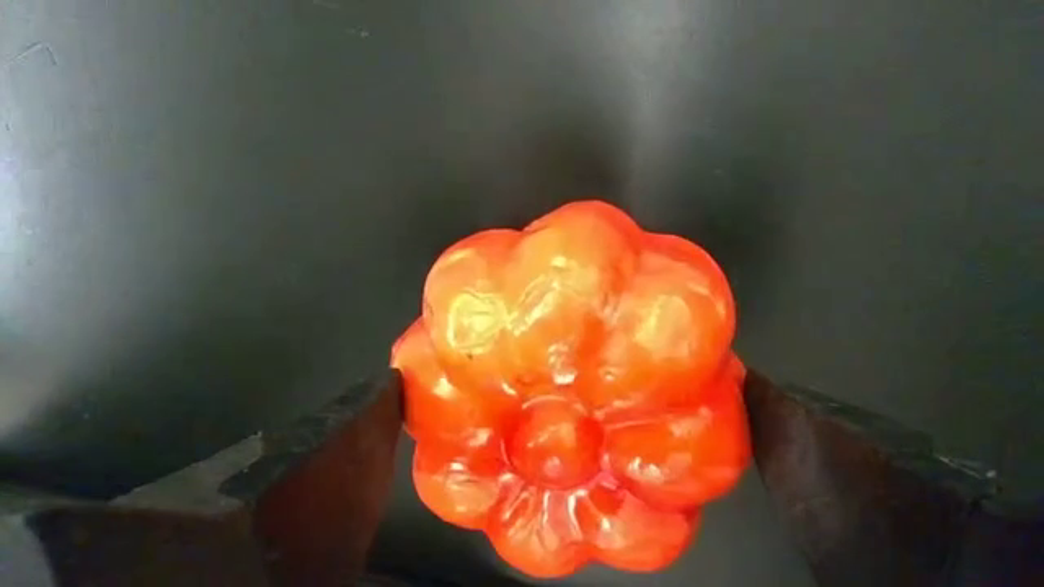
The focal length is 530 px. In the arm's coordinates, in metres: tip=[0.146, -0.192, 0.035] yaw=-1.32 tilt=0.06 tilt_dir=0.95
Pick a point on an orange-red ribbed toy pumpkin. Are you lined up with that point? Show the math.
Orange-red ribbed toy pumpkin: pixel (570, 392)
Where the gripper would land: (575, 390)
Gap right in the picture ~ -0.002 m
Gap up in the picture ~ 0.006 m
Picture right, in the arm's axes = (cos(yaw), sin(yaw)) = (cos(-1.32), sin(-1.32)) = (0.248, -0.969)
Picture up, in the arm's axes = (-sin(yaw), cos(yaw)) = (0.969, 0.248)
Move = gap right * picture right + gap up * picture up = -0.002 * (0.248, -0.969) + 0.006 * (0.969, 0.248) = (0.005, 0.003) m
Goal = tip + move = (0.146, -0.192) + (0.005, 0.003) = (0.151, -0.189) m
Distance to move = sqrt(0.005**2 + 0.003**2) = 0.006 m
Lined up (within 0.02 m)? 0.006 < 0.02, so yes
